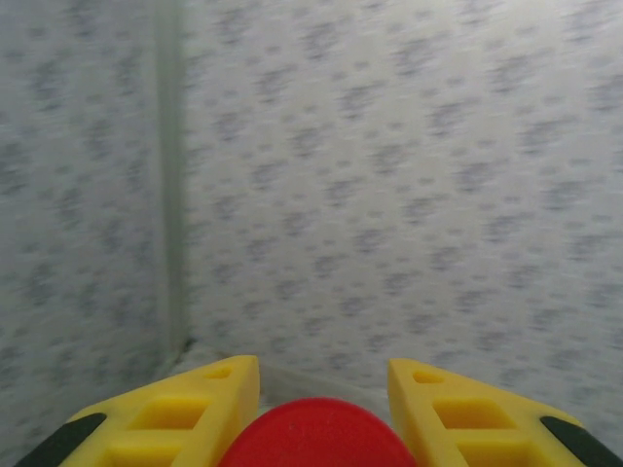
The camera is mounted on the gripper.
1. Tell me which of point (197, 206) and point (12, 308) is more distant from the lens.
point (197, 206)
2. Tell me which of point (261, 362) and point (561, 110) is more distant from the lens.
point (261, 362)
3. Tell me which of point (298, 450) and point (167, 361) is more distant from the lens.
point (167, 361)
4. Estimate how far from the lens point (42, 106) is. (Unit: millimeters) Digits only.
361
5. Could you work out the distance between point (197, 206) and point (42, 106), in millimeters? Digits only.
282
